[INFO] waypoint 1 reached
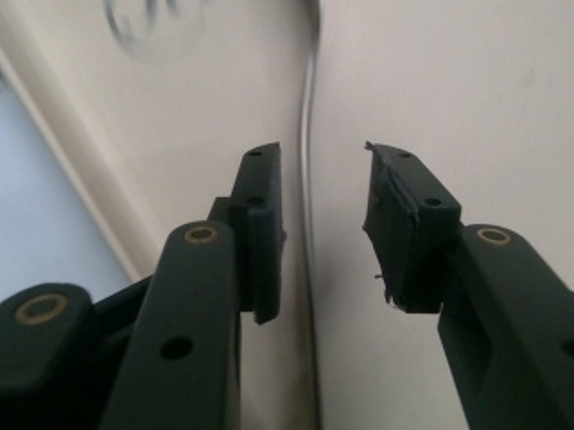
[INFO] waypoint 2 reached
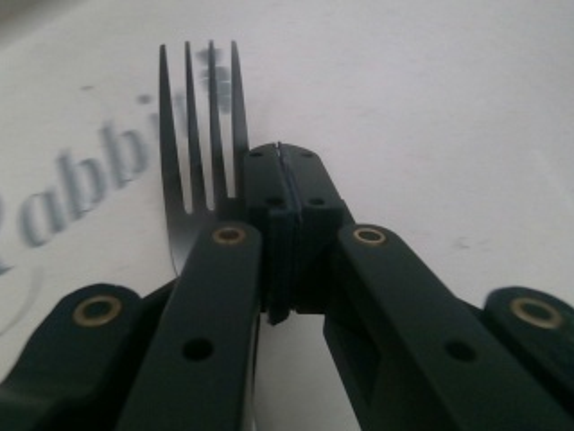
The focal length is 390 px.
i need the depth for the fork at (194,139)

About 10.4 centimeters

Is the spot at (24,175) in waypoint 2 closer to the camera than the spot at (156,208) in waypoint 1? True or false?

True

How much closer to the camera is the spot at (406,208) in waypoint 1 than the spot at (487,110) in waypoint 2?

5.1 centimeters

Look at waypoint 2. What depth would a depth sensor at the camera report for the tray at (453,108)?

About 13.0 centimeters

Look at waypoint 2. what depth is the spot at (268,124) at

About 11.2 centimeters

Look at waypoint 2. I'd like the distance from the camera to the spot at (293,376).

About 10.5 centimeters

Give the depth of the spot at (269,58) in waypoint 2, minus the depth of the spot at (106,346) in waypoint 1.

4.7 centimeters

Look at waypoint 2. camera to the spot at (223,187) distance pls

About 9.9 centimeters

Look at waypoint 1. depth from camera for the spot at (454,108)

About 14.0 centimeters

